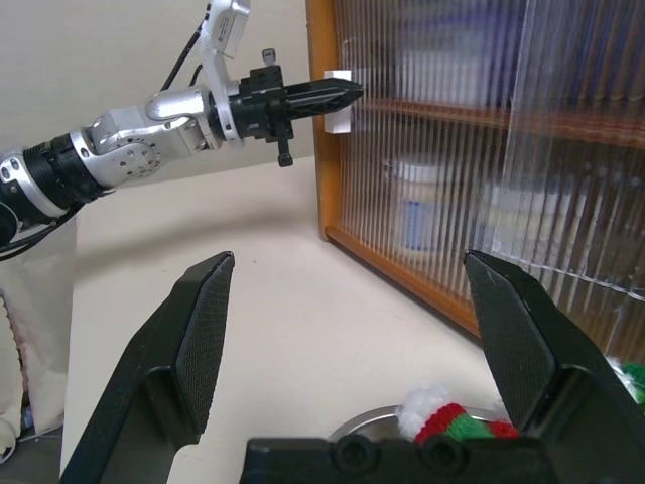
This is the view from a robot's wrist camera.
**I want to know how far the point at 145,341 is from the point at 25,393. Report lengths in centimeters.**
134.2 centimeters.

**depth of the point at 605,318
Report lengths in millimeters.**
216 millimeters.

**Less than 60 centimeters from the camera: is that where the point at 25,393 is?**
No.

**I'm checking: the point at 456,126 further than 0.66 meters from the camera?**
No.

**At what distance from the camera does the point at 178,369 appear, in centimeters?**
6.8 centimeters.

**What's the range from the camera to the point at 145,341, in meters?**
0.072 meters.

